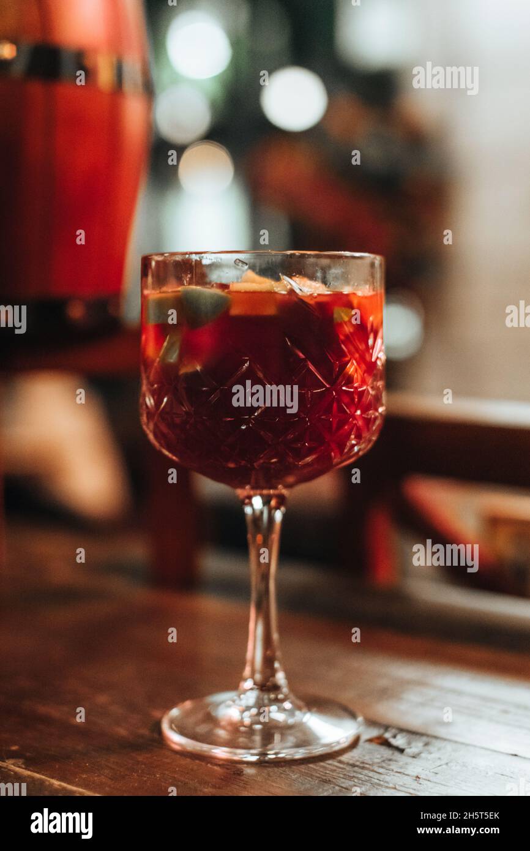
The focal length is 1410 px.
Of the stemmed glass at (259,438) and the surface at (60,304), the one sitting further away is the surface at (60,304).
Looking through the camera, the glass stem at (264,593) is about fifty-two centimetres away.
Comparing how far the surface at (508,463) and the surface at (144,704) are from the camera, the farther is the surface at (508,463).
The distance from the camera to the red liquid at (264,362) comes out to forty-nine centimetres.
As the crow flies, the glass stem at (264,593) to the red liquid at (264,362) is nine centimetres.
